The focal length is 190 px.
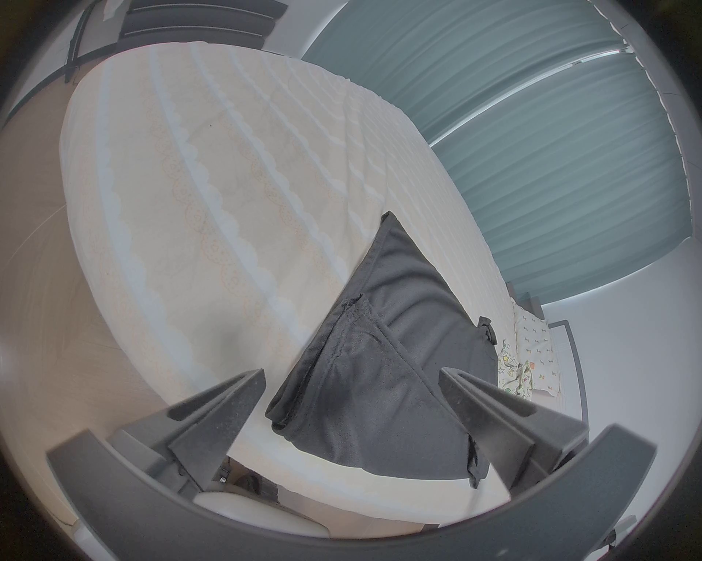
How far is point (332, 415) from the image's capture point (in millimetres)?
130

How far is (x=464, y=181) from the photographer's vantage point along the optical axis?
1256 millimetres

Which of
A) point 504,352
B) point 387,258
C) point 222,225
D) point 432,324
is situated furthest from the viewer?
point 504,352

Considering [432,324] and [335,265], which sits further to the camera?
[432,324]

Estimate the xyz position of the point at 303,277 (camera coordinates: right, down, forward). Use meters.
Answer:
(-0.041, -0.002, 0.166)

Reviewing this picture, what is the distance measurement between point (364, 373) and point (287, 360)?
2.79 inches

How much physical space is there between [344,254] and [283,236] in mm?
70

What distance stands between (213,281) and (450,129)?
1.707 meters

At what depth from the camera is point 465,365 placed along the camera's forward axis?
0.327 metres

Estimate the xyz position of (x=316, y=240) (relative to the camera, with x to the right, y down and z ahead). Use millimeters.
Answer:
(-34, -40, 189)

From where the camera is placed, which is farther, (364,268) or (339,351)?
(364,268)

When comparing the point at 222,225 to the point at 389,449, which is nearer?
the point at 222,225

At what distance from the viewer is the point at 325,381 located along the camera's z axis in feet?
0.447

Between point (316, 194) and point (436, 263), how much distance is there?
0.279 m

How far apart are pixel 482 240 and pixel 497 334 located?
0.686 metres

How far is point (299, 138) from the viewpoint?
8.71 inches

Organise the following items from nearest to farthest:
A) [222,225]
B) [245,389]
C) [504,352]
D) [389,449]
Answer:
[245,389]
[222,225]
[389,449]
[504,352]

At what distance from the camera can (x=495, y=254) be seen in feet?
4.726

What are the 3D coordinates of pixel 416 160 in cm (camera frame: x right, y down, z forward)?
(23.3, -41.9, 57.8)

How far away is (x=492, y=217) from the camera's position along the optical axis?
1.287 meters

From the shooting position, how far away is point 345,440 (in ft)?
0.421

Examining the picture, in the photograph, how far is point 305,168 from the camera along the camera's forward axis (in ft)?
0.690

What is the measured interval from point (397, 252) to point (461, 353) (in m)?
0.249
